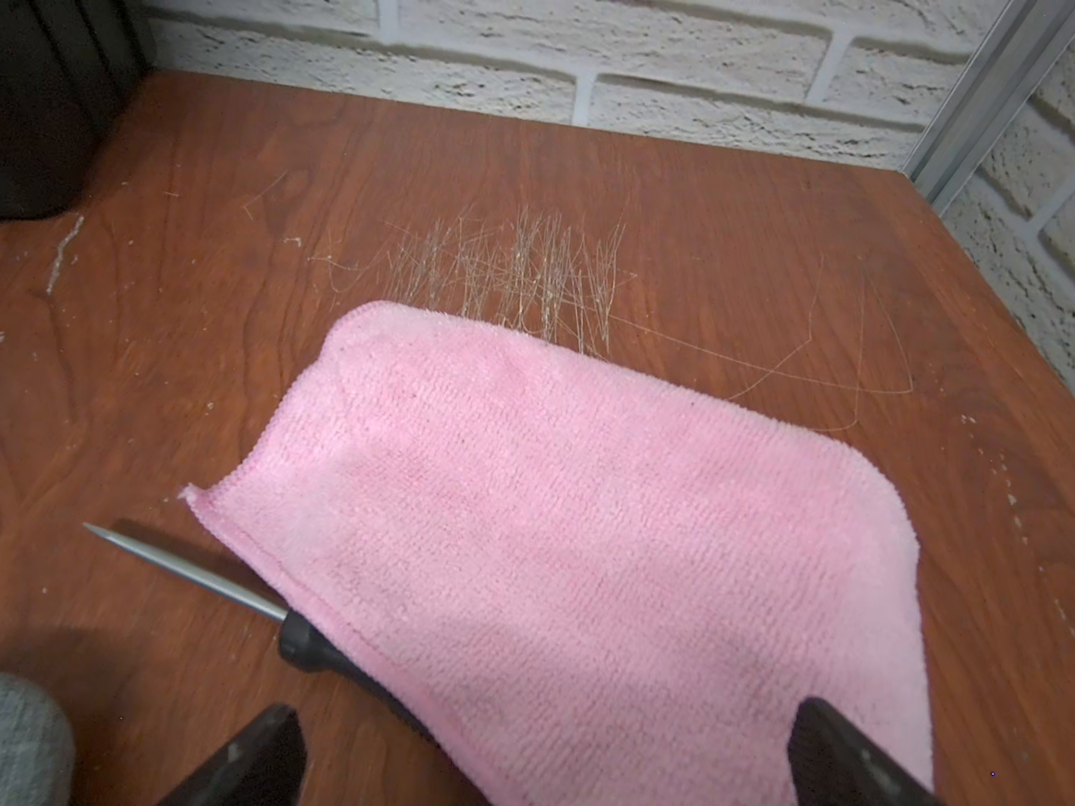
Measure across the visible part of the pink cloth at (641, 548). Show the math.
Physical size ~ 12.7 cm
Opposite edges: (440, 744), (773, 420)
Size in pixels = sqrt((773 - 440)**2 + (744 - 420)**2) = 465 px
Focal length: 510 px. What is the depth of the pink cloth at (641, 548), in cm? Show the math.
Depth = focal length * physical size / size in pixels = 510 * 12.7 / 465 = 13.9 cm
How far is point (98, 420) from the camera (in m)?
0.176
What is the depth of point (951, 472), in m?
0.221
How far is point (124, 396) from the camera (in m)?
0.182
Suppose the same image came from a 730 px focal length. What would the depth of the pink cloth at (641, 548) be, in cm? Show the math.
Depth = focal length * physical size / size in pixels = 730 * 12.7 / 465 = 19.9 cm
